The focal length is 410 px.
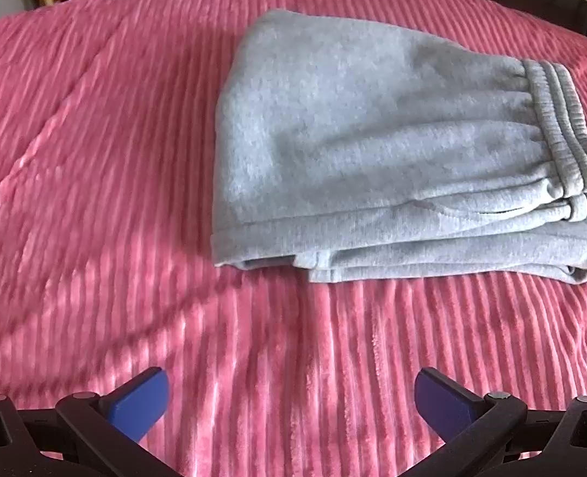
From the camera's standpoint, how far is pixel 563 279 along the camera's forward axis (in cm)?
27.3

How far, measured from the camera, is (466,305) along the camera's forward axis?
26.2cm

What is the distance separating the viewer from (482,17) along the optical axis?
457mm

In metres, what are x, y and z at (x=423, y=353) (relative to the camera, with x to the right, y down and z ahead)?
(0.086, 0.074, 0.246)

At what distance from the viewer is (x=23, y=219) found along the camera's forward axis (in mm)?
307

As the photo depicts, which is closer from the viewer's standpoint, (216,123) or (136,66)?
(216,123)

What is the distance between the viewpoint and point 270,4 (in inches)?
18.39

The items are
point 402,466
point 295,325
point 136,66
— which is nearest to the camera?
point 402,466

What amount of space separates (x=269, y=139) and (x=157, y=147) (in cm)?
12.0

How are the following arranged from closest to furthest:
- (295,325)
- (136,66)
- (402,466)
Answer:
(402,466)
(295,325)
(136,66)

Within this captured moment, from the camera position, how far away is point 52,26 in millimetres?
490

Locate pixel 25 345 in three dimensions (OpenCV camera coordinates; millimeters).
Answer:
(-205, 77, 249)

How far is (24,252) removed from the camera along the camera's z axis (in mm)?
289

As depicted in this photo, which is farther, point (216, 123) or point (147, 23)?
point (147, 23)

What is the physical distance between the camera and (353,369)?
0.243 metres

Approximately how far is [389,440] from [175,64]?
410mm

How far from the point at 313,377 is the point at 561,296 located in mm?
209

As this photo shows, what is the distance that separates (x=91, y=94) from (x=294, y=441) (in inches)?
15.71

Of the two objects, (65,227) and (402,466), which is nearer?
(402,466)

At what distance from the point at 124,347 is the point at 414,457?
20.5cm

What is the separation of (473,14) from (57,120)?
54.1cm

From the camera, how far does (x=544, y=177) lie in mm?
252

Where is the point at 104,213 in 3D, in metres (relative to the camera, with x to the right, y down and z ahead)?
(-0.155, -0.023, 0.306)
